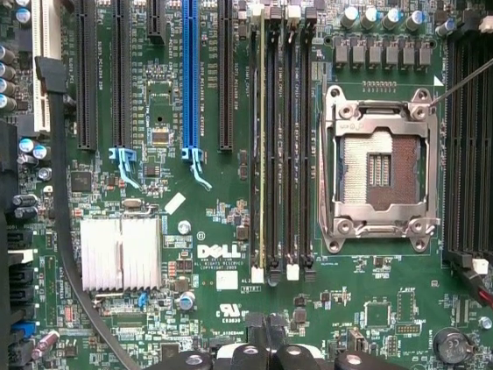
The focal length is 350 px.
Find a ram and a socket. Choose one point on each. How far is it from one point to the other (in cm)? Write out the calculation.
Ram: at (262, 150), depth ≈ 20.7 cm
Socket: at (378, 167), depth ≈ 21.4 cm
Difference in the image plane ≈ 7.3 cm
Depth difference = 21.4 − 20.7 = 0.7 cm
Total distance = √(difference in the image plane² + depth difference²) = √(7.3² + 0.7²) = 7.3 cm
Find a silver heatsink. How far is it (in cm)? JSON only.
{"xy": [121, 254], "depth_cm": 20.2}
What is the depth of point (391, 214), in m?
0.212
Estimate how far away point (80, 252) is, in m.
0.208
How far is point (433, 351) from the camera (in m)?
0.224
